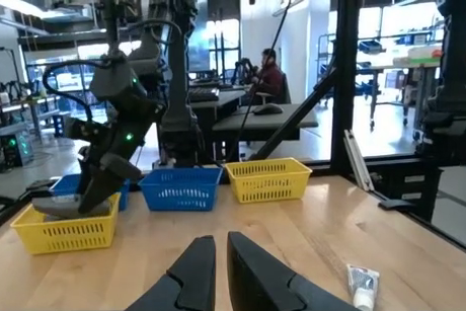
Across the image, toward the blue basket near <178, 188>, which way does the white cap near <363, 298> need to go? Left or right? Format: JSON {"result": "left"}
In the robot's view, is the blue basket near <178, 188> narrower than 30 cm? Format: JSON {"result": true}
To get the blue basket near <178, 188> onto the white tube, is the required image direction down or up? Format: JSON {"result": "down"}
